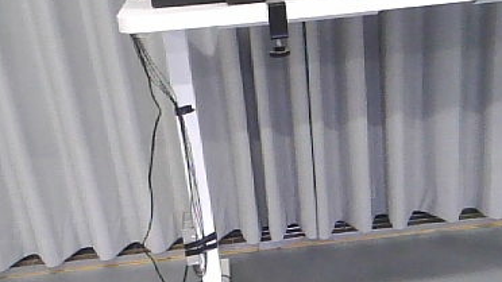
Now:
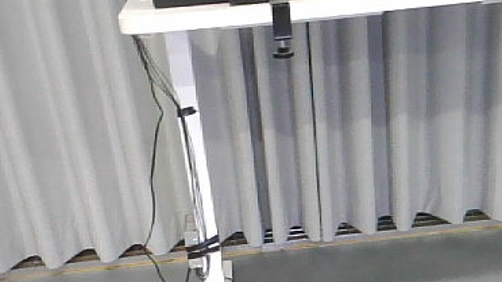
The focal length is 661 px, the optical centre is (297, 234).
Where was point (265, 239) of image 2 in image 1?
[262, 237]
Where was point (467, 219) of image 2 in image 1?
[463, 217]
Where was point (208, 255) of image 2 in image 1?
[205, 252]
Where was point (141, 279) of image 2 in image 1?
[139, 277]
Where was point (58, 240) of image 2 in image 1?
[57, 239]
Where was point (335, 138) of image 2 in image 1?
[331, 137]
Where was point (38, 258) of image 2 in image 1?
[37, 256]
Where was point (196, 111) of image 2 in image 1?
[194, 110]
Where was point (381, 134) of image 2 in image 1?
[377, 133]
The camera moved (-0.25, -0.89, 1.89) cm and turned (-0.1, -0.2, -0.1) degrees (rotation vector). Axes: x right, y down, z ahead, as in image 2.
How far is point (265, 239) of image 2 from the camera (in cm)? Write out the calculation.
Same point in image 1: (262, 237)
Lens distortion: small
Corrected for the turn = (262, 237) rotated by (0.1, 0.2, 0.1) degrees = (264, 236)
Shift in y = 236 - 239 = -3 px, too small to triangulate
Depth ≈ 206.1 cm
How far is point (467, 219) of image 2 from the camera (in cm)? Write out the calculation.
Same point in image 1: (463, 217)
Lens distortion: small
Corrected for the turn = (463, 217) rotated by (0.1, 0.2, 0.1) degrees = (465, 216)
Shift in y = 216 - 219 = -3 px, too small to triangulate
Depth ≈ 211.3 cm
